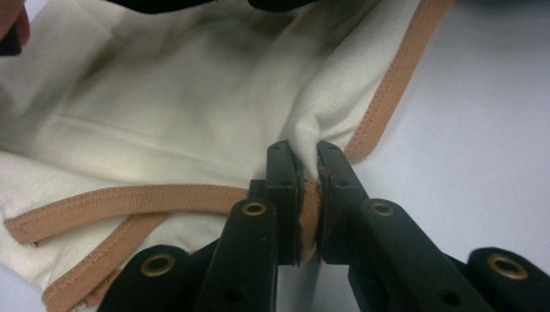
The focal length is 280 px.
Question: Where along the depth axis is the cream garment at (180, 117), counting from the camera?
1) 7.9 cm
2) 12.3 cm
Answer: 2

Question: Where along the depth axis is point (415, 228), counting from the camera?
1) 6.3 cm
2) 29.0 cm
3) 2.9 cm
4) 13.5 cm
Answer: 1

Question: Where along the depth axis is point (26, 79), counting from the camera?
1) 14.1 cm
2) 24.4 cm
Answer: 1

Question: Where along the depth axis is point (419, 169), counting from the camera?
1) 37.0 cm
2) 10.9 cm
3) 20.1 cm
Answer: 2

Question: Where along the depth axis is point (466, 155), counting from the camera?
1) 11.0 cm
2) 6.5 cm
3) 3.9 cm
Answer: 1

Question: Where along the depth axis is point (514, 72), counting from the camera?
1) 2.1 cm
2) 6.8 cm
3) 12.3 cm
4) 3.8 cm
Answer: 3

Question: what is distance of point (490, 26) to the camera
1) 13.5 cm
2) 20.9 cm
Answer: 1

